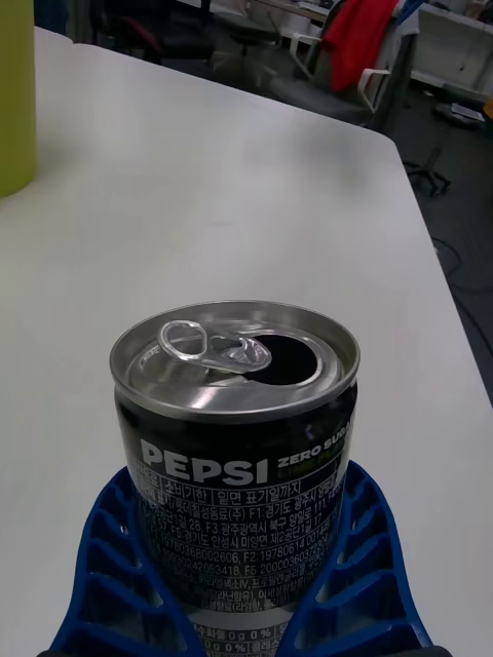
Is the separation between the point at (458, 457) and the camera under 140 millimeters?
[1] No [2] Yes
1

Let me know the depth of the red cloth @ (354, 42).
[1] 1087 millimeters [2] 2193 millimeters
2

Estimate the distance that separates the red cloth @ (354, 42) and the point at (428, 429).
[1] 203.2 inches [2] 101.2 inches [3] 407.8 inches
2

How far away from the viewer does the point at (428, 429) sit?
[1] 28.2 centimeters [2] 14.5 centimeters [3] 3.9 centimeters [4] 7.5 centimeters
1

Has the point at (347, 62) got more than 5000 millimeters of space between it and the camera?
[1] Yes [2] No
2

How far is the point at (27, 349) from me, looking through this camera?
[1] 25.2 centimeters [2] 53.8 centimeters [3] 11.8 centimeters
1

